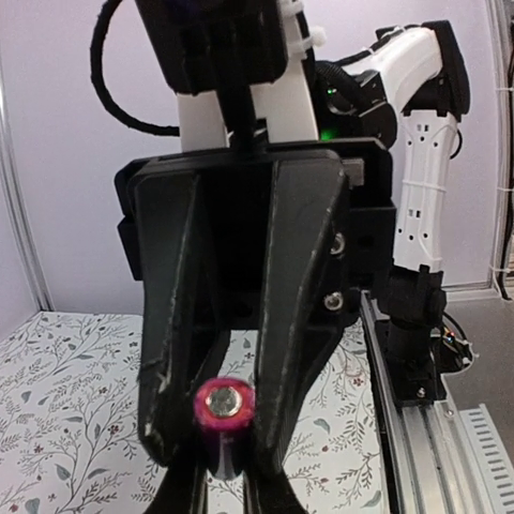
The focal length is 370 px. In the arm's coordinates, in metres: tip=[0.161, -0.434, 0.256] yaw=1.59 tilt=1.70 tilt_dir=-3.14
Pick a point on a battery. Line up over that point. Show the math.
Battery: at (225, 401)
Where the gripper would land: (225, 436)
Offset right in the picture ~ 0.004 m
Offset up in the picture ~ -0.019 m, ignoring height (the point only appears above the landing spot because of the viewpoint)
Picture right, in the arm's axes = (cos(yaw), sin(yaw)) = (cos(1.59), sin(1.59)) = (-0.019, 1.000)
Picture up, in the arm's axes = (-sin(yaw), cos(yaw)) = (-1.000, -0.019)
Move = offset right * picture right + offset up * picture up = 0.004 * (-0.019, 1.000) + (-0.019) * (-1.000, -0.019) = (0.019, 0.004) m
Target = tip + move = (0.161, -0.434) + (0.019, 0.004) = (0.180, -0.430) m
Length of the move = sqrt(0.019**2 + 0.004**2) = 0.019 m
Lined up already (within 0.02 m)? 0.019 < 0.02, so yes
